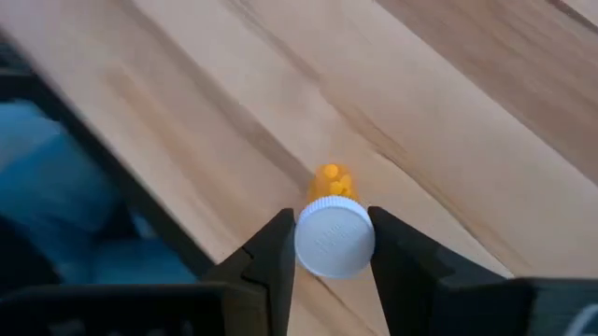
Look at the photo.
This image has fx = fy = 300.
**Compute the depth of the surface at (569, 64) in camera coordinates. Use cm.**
Estimated at 12.6 cm.

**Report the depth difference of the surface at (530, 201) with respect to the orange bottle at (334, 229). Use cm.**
Around 4.9 cm deeper.

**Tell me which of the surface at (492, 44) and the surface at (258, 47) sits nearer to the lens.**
It's the surface at (492, 44).

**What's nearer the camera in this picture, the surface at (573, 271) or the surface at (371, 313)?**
The surface at (573, 271), by the look of it.

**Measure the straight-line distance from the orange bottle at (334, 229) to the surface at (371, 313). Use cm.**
I get 11.2 cm.

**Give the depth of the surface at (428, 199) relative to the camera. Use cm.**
Close to 15.3 cm.

